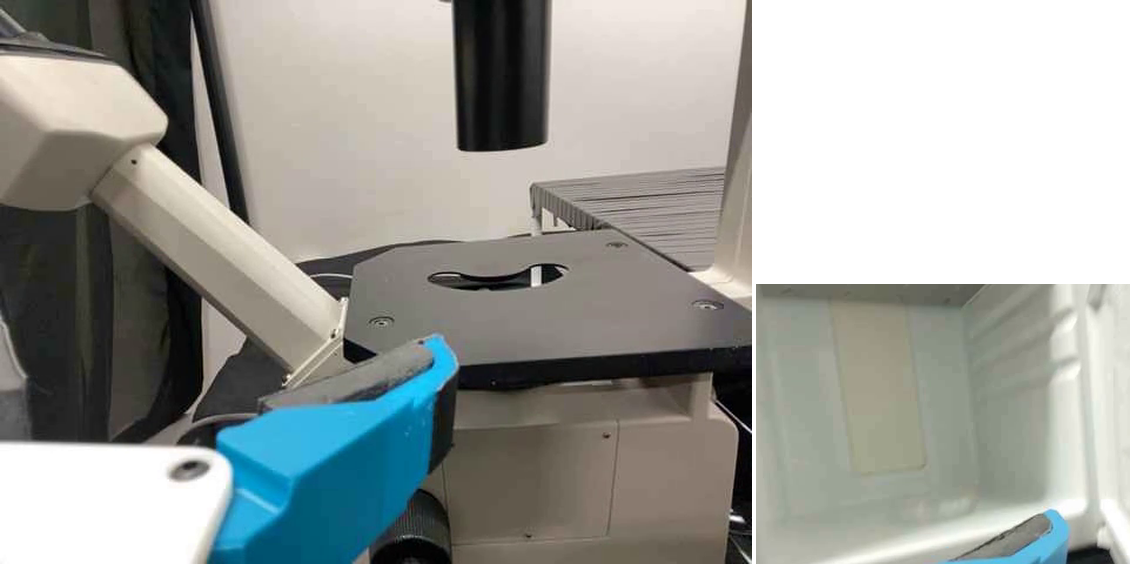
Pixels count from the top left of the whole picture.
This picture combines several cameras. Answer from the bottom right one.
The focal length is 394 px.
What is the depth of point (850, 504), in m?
0.539
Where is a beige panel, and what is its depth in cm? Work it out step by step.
Location: (879, 392)
Opposite edges: (868, 304), (889, 471)
Size in the image = √((889 - 868)² + (471 - 304)²) = 168 px
True size ≈ 22.4 cm
Depth = focal length × true size / size in the image = 394 × 22.4 / 168 = 52.5 cm
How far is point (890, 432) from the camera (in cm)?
54.9
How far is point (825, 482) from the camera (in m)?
0.524
